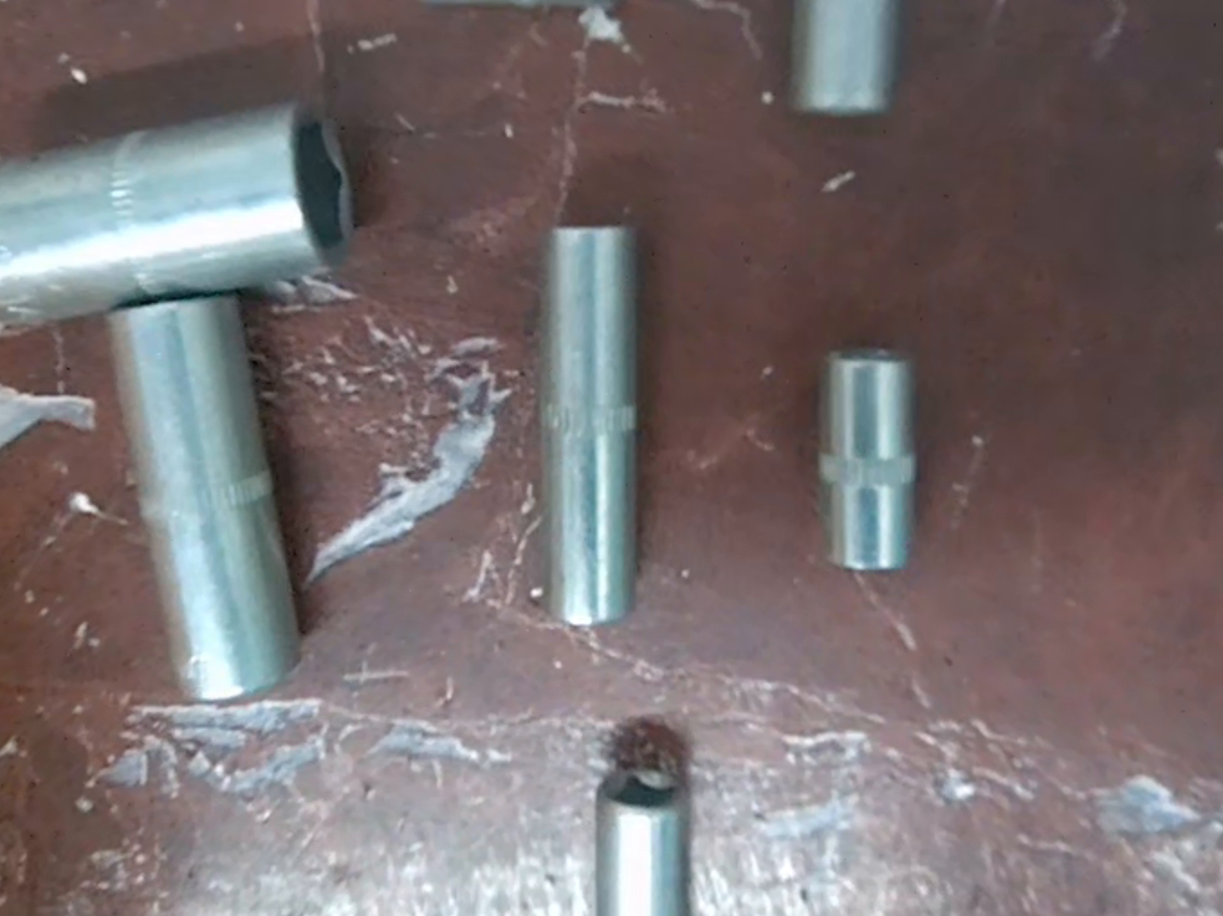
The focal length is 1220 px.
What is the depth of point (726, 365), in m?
0.156
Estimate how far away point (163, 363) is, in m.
0.154
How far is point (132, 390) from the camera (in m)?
0.156
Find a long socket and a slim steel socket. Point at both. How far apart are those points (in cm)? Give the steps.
Long socket: pixel (592, 249), depth ≈ 14.7 cm
Slim steel socket: pixel (184, 354), depth ≈ 15.4 cm
Offset across the image ≈ 5.2 cm
Depth offset = 15.4 − 14.7 = 0.7 cm
Straight-line distance = √(offset across the image² + depth offset²) = √(5.2² + 0.7²) = 5.2 cm
